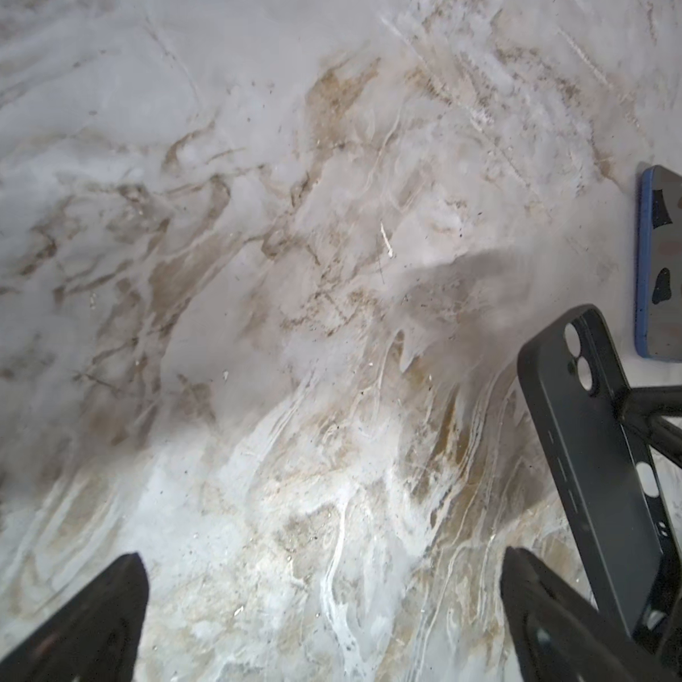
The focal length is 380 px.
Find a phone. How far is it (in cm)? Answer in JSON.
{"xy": [669, 192], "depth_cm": 31.4}
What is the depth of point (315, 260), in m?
0.194
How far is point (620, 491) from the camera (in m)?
0.186
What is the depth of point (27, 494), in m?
0.143
